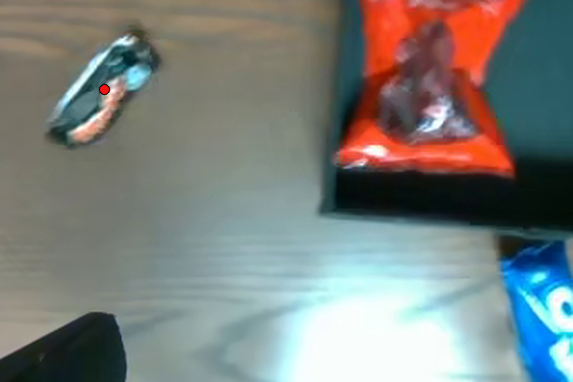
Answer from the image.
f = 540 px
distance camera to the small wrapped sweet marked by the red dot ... 339mm.
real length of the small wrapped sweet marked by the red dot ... 85mm.
